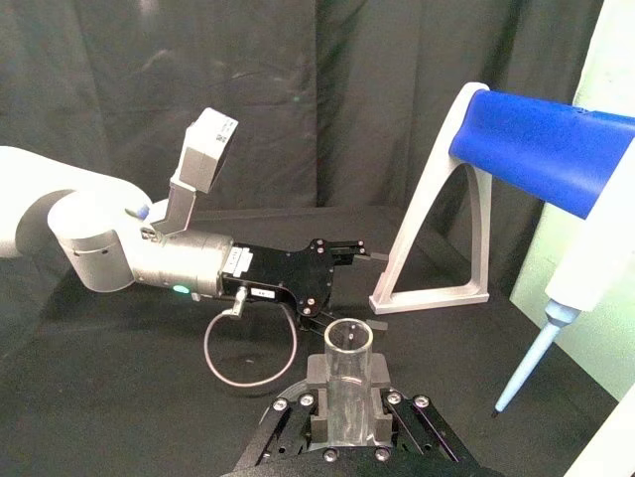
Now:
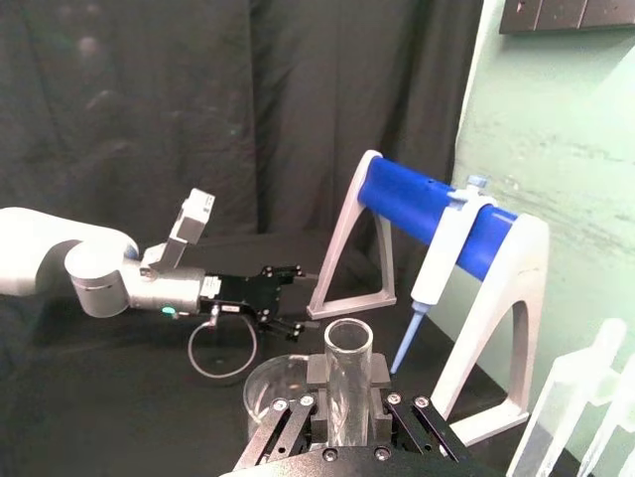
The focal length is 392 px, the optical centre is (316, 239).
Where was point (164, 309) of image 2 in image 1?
[175, 287]
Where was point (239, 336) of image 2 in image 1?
[278, 332]
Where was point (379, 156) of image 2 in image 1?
[485, 89]
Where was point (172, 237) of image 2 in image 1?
[174, 181]
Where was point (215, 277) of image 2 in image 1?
[246, 249]
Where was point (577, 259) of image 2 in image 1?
out of view
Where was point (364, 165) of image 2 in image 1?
[461, 104]
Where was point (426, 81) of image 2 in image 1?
[541, 14]
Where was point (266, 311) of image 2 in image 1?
[311, 300]
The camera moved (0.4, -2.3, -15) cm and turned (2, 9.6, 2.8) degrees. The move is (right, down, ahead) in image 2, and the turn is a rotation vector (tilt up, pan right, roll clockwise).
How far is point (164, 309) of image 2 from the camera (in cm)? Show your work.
Match in image 1: (175, 287)
Lens distortion: small
With the camera's turn undone = (175, 287) rotated by (-2, -9.6, -2.8) degrees = (97, 315)
Disparity in x = 97 - 164 = -67 px
Pixels from centre = 97 - 316 = -219 px
Depth = (focal length * move right - pixels from centre * move ahead) / disparity = (392 * 0.4 - (-219) * (-15)) / (-67) = (156.8 - 3285) / (-67) = -3128.2 / (-67) = 46.7 cm
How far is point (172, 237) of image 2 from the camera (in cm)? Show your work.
Match in image 1: (174, 181)
Lens distortion: small
With the camera's turn undone = (174, 181) rotated by (-2, -9.6, -2.8) degrees = (92, 200)
Disparity in x = 92 - 172 = -80 px
Pixels from centre = 92 - 316 = -224 px
Depth = (focal length * move right - pixels from centre * move ahead) / disparity = (392 * 0.4 - (-224) * (-15)) / (-80) = (156.8 - 3360) / (-80) = -3203.2 / (-80) = 40.0 cm
